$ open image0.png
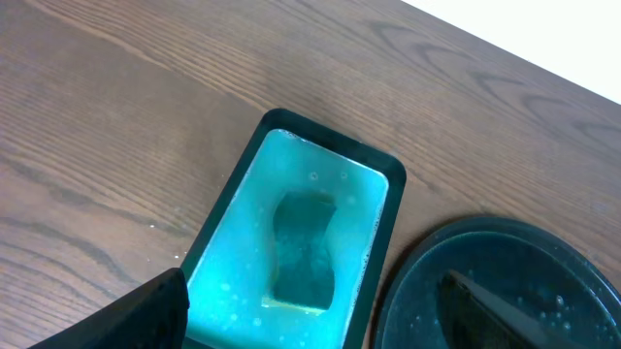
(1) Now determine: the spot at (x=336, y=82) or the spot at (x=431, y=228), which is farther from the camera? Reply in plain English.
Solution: I think the spot at (x=336, y=82).
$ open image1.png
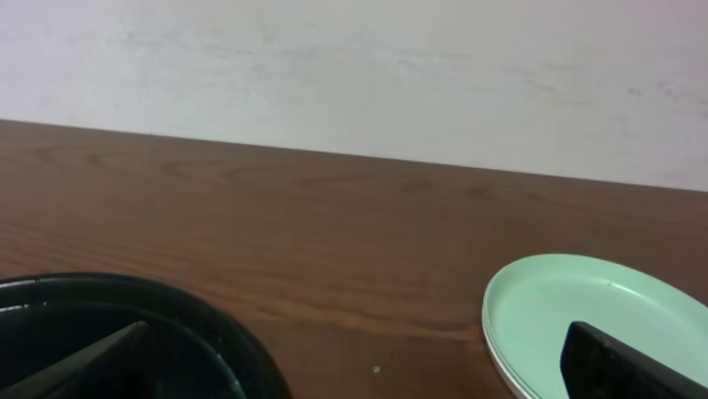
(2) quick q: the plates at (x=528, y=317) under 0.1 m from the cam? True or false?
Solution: False.
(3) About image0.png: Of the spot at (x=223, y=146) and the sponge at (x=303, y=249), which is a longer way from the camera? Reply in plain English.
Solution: The spot at (x=223, y=146) is further away.
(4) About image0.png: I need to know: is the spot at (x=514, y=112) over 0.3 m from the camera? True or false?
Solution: True.
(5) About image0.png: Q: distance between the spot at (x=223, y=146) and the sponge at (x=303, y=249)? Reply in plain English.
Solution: Just about 0.162 m.
